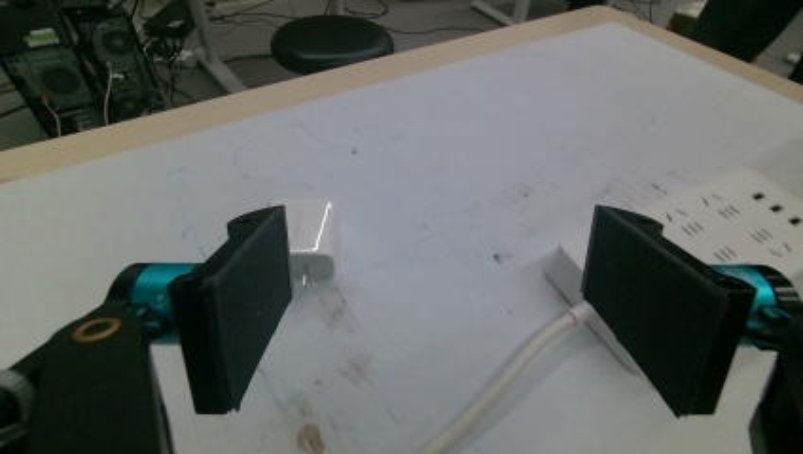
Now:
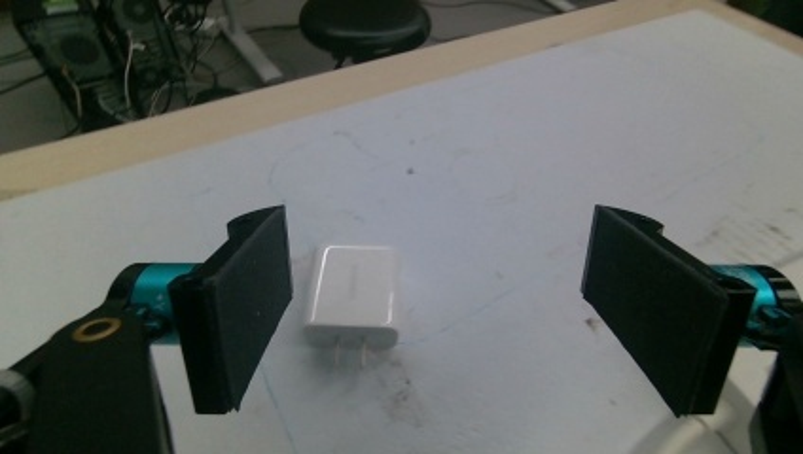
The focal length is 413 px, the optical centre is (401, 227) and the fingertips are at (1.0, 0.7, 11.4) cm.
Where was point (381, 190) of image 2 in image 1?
[329, 166]
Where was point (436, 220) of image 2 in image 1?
[374, 187]
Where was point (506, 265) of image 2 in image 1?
[430, 218]
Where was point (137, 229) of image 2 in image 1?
[121, 202]
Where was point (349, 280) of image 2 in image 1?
[295, 223]
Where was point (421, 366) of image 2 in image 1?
[355, 291]
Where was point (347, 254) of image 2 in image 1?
[293, 204]
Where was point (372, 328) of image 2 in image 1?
[312, 255]
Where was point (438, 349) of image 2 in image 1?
[370, 278]
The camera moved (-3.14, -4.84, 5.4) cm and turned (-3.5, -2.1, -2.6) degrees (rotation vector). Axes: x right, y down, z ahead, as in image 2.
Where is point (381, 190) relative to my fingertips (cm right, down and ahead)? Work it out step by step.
In image 1: (329, 166)
Lens distortion: small
With the camera's turn undone = (329, 166) rotated by (3.5, 2.1, 2.6) degrees = (347, 137)
Shift in y = 137 - 190 = -53 px
Pixels from centre = 137 - 227 = -90 px
Depth = (focal length * move down - pixels from centre * move ahead) / shift = (413 * (-4.84) - (-90) * 5.4) / (-53) = (-1998.92 - (-486)) / (-53) = -1512.92 / (-53) = 28.5 cm
Right of the camera = (x - centre x) * depth / focal length = (381 - 401) * 28.5 / 413 = -1.4 cm
Down from the camera = (y - centre y) * depth / focal length = (190 - 227) * 28.5 / 413 = -2.6 cm
Offset = (right, down, depth) - fingertips = (-1.4, -2.6, 28.5) - (1.0, 0.7, 11.4) = (-2.4, -3.3, 17.1) cm
Would closing now pinch that exact spot? no
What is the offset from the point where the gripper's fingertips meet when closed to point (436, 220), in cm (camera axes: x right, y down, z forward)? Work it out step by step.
In image 1: (374, 187)
Lens distortion: small
With the camera's turn undone = (374, 187) rotated by (3.5, 2.1, 2.6) degrees = (391, 161)
Shift in y = 161 - 220 = -59 px
Pixels from centre = 161 - 227 = -66 px
Depth = (focal length * move down - pixels from centre * move ahead) / shift = (413 * (-4.84) - (-66) * 5.4) / (-59) = (-1998.92 - (-356.4)) / (-59) = -1642.52 / (-59) = 27.8 cm
Right of the camera = (x - centre x) * depth / focal length = (436 - 401) * 27.8 / 413 = 2.4 cm
Down from the camera = (y - centre y) * depth / focal length = (220 - 227) * 27.8 / 413 = -0.5 cm
Offset = (right, down, depth) - fingertips = (2.4, -0.5, 27.8) - (1.0, 0.7, 11.4) = (1.4, -1.2, 16.4) cm
Would closing now pinch that exact spot? no
